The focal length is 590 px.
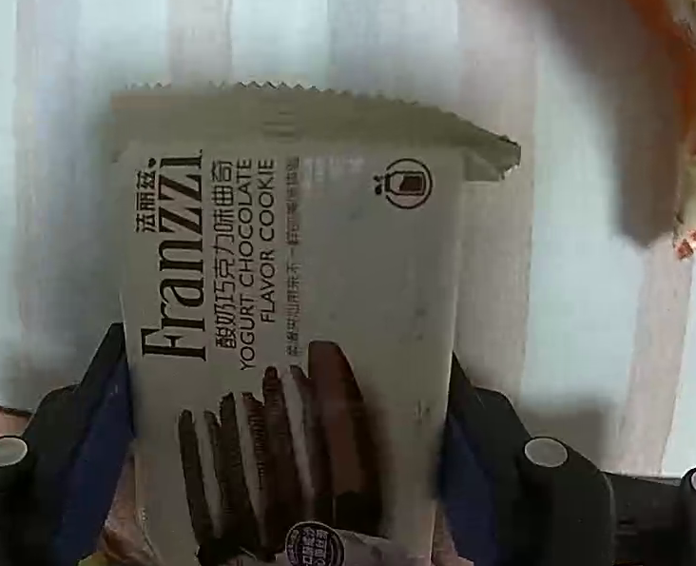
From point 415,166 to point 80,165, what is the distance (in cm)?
8.3

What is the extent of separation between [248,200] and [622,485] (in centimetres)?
7.0

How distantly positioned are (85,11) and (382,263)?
3.63 inches

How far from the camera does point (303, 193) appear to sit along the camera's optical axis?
3.25 inches

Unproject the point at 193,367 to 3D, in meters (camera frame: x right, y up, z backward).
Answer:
(-0.024, -0.014, -0.091)

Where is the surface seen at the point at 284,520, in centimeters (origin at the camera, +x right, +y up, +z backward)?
(-1.0, -4.1, -9.4)

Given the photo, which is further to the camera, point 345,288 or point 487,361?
point 487,361

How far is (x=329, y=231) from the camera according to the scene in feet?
0.274

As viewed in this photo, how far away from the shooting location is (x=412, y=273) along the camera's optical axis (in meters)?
0.084

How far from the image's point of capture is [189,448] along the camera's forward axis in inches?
3.71

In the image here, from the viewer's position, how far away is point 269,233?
85 millimetres

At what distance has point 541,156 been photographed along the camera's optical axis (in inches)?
4.42

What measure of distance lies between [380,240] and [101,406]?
0.050 metres

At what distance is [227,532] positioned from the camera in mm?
96

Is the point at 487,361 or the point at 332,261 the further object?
the point at 487,361

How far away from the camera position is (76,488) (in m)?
0.070

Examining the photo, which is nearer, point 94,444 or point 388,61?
point 94,444

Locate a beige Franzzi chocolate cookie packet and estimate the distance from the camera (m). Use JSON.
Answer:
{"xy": [287, 320], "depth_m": 0.088}
